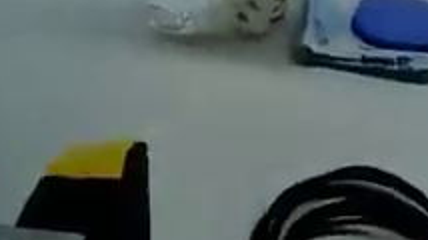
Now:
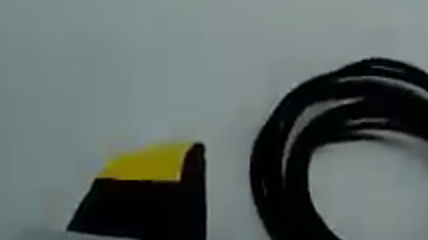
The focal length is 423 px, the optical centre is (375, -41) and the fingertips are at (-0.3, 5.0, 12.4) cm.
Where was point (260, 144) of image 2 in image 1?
[256, 236]
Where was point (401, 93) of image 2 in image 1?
[378, 194]
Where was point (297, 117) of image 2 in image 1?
[288, 214]
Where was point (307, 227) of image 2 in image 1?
out of view
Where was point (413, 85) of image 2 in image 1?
[389, 188]
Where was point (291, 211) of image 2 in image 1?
out of view
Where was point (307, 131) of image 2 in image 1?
[296, 226]
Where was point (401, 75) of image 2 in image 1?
[378, 179]
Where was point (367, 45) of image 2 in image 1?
[346, 154]
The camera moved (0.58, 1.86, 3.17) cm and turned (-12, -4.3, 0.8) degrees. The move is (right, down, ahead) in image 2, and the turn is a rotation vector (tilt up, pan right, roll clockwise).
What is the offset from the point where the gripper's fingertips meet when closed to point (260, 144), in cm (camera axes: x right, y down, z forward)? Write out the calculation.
Match in image 1: (256, 236)
Lens distortion: too large to triangulate
Depth ~ 15.7 cm
Right of the camera ~ -4.7 cm
Down from the camera ~ 7.6 cm
From the fingertips = (right, down, depth) - fingertips = (-4.7, 7.6, 15.7) - (-0.3, 5.0, 12.4) = (-4.4, 2.6, 3.3) cm
If I closed now, would that point be between the fingertips? no
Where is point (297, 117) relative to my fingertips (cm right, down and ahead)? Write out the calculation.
Match in image 1: (288, 214)
Lens distortion: too large to triangulate
Depth ~ 17.1 cm
Right of the camera ~ -3.4 cm
Down from the camera ~ 6.8 cm
From the fingertips = (right, down, depth) - fingertips = (-3.4, 6.8, 17.1) - (-0.3, 5.0, 12.4) = (-3.1, 1.8, 4.7) cm
If I closed now, would that point be between the fingertips? no
